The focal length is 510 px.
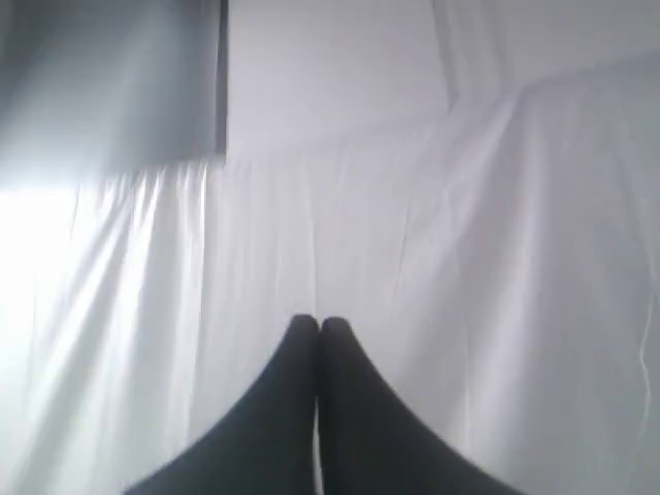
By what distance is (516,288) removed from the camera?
1.729ft

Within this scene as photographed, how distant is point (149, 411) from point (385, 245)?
401mm

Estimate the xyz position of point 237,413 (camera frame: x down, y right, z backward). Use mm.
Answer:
(29, -14, -79)

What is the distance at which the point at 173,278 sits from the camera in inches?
30.29

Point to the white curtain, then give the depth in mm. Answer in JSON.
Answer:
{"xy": [465, 259], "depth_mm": 568}

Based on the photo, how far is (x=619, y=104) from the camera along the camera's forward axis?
524 mm

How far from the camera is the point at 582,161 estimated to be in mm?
529

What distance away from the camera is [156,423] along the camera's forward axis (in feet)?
2.284

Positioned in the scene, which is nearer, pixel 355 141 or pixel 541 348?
pixel 541 348

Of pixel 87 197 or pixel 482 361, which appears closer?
pixel 482 361

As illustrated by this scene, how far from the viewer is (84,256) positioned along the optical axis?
85.4 centimetres

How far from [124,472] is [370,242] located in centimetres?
44.9

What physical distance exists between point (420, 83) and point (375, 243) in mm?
218

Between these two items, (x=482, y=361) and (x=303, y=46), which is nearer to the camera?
(x=482, y=361)

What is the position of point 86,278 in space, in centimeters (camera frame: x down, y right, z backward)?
(8.8, -39.8, -84.1)

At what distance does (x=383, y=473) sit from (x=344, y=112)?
668 mm

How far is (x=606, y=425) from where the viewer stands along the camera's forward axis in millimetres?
455

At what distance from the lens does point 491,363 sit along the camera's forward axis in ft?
1.695
